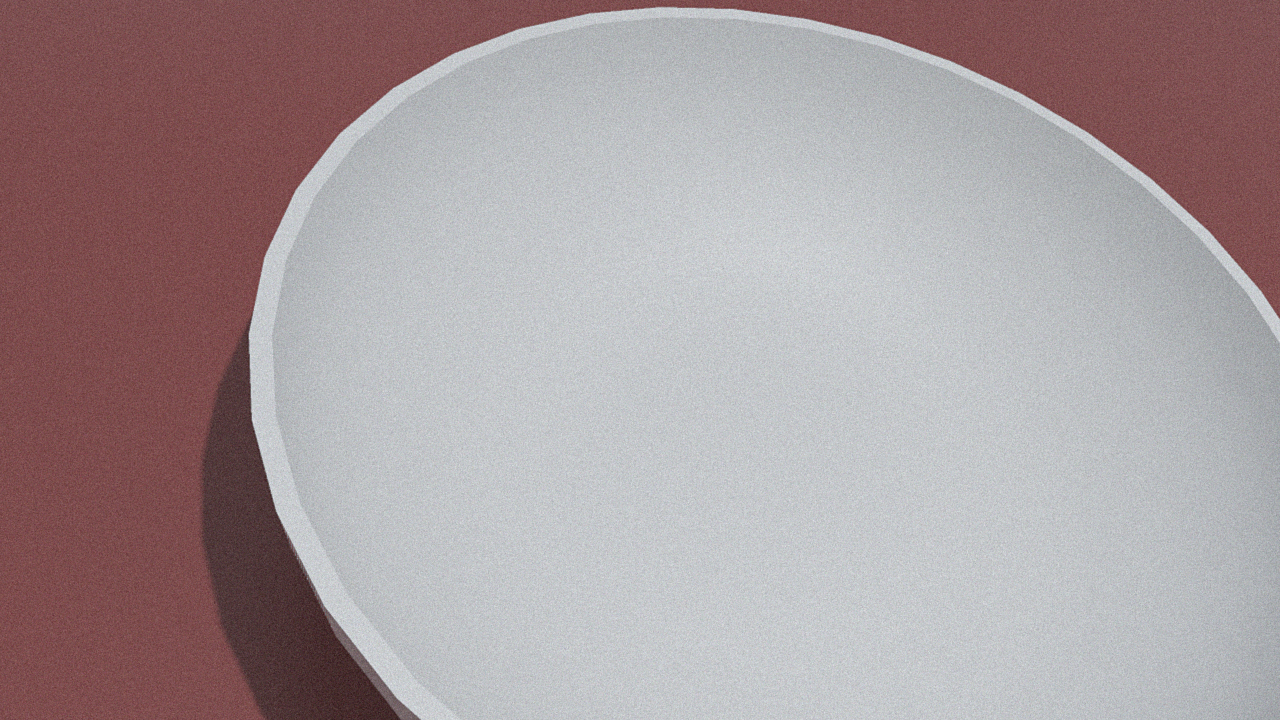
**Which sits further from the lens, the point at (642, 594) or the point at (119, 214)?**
the point at (119, 214)

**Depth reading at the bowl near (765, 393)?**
0.24 metres

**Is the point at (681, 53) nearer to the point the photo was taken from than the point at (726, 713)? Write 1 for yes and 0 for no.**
0

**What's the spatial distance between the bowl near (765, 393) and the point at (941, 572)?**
0.05 metres

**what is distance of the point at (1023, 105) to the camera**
0.24 metres

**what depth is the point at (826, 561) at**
0.22 metres

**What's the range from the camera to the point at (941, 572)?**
0.22 metres

